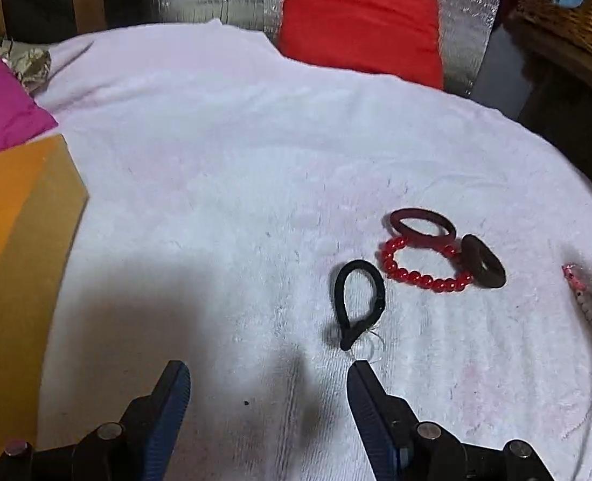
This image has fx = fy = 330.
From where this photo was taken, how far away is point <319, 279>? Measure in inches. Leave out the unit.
8.1

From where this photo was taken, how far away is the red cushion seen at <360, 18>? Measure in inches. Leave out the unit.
25.4

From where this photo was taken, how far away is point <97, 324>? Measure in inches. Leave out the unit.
6.5

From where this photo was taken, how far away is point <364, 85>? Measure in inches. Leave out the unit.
19.4

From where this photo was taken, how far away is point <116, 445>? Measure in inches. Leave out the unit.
2.4

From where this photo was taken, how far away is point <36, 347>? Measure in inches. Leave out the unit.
5.4

